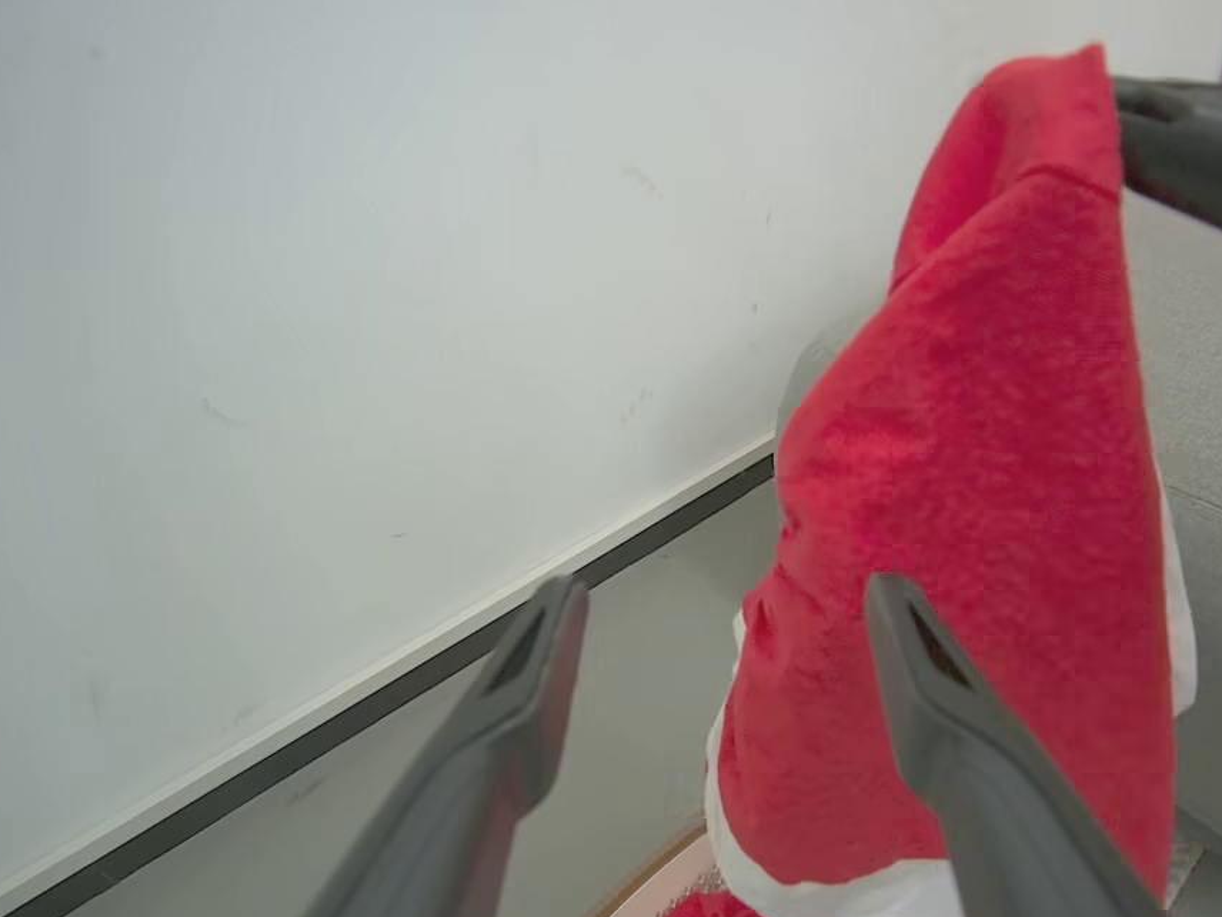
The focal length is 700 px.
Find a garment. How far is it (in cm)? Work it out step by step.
Position in the image: (967, 447)
Endpoints: (780, 493), (1159, 493)
Span in pixels = 1159 - 780 = 379 px
Actual span ≈ 6.9 cm
Distance from the camera = focal length × actual span / span in pixels = 700 × 6.9 / 379 = 12.7 cm
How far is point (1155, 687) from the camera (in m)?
0.133
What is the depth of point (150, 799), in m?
0.636
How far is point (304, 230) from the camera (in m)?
0.527
